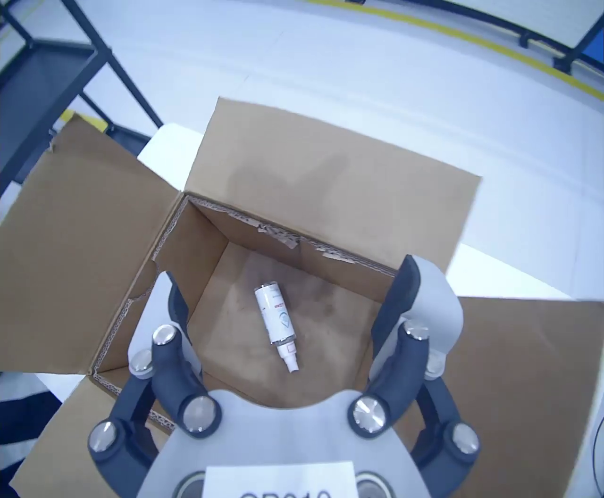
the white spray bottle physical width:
1.5 inches
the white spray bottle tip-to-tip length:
5.3 inches
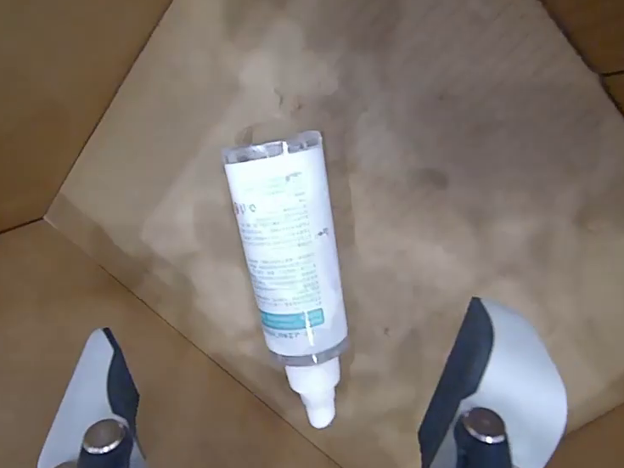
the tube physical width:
1.5 inches
